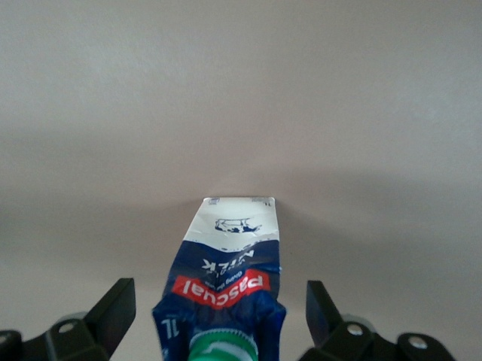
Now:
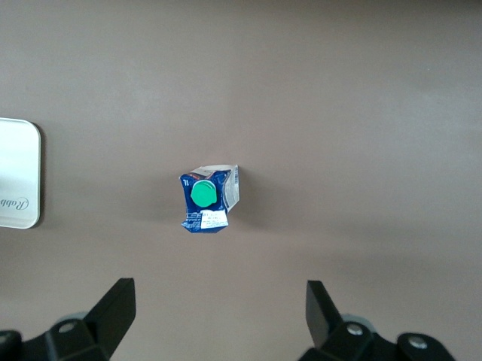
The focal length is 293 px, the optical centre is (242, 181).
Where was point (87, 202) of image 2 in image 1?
[5, 247]
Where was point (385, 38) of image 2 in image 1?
out of view
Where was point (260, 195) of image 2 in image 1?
[310, 253]
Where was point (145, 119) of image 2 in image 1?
[104, 106]
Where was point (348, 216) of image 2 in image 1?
[463, 295]
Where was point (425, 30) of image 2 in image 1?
out of view
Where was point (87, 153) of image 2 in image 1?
out of view
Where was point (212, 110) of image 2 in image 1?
[233, 93]
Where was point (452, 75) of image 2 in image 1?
out of view
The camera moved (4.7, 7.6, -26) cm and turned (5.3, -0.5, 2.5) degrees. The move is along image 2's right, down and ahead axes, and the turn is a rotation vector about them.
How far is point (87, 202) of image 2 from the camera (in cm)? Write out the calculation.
In image 1: (5, 247)
Lens distortion: small
Without the rotation = (5, 247) rotated by (-5.3, 0.5, -2.5) degrees = (7, 286)
Disparity in y = 286 - 202 = 84 px
Pixels from centre = 286 - 181 = 105 px
Depth = (focal length × move down - pixels from centre × move ahead) / disparity = (293 × 7.6 - 105 × (-26)) / 84 = (2226.8 - (-2730)) / 84 = 4956.8 / 84 = 59.0 cm
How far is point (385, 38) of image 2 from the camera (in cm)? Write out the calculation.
In image 1: out of view, so can't triangulate
Estimated depth ≈ 51.8 cm
